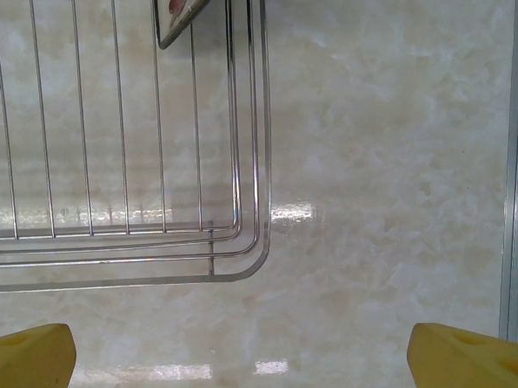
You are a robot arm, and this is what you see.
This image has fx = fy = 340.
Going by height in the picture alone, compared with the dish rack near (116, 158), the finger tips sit lower.
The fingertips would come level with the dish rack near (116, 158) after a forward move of 219 millimeters.
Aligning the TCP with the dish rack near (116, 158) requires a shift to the left.
